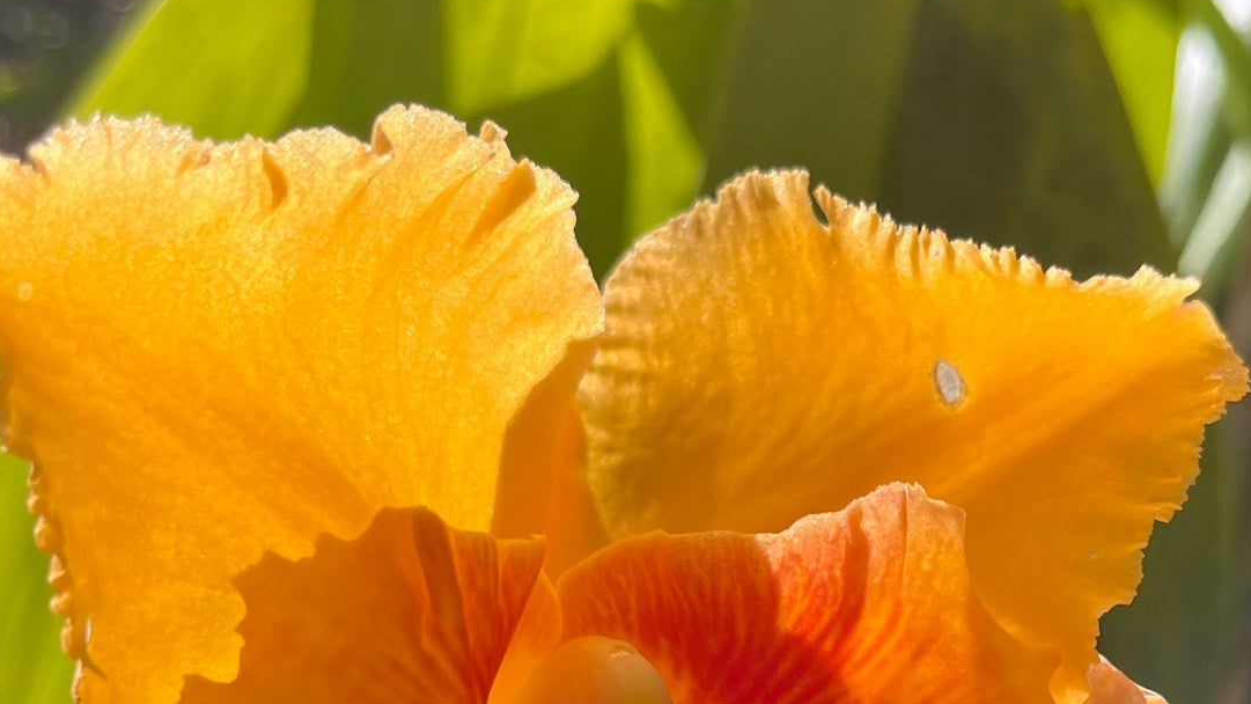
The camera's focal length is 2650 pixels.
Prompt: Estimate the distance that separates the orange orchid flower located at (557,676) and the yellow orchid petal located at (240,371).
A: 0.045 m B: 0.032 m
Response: A

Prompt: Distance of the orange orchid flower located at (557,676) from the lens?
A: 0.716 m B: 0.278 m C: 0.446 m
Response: B

